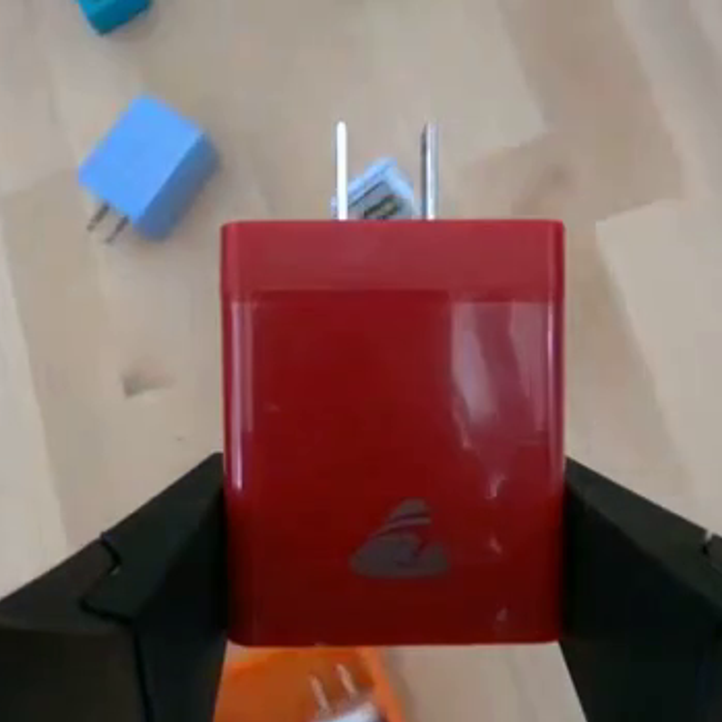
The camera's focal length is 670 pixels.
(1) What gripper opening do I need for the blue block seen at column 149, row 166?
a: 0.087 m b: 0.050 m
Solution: b
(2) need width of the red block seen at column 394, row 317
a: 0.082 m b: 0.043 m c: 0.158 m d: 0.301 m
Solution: b
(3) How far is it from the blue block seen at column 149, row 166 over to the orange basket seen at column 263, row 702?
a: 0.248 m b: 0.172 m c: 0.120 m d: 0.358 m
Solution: a
